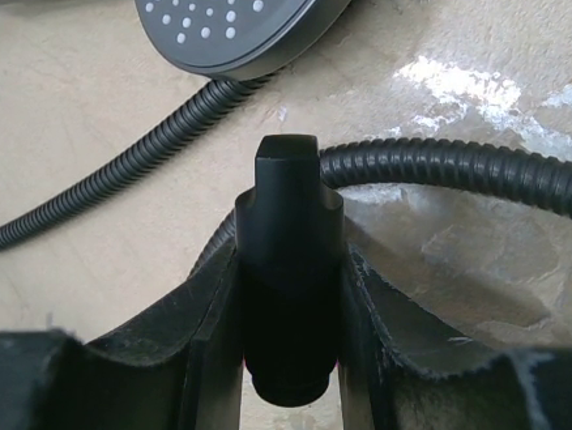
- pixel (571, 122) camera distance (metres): 0.132
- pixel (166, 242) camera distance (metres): 0.225
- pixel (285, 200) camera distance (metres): 0.108
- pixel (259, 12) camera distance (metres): 0.147
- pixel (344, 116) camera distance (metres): 0.172
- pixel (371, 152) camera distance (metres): 0.156
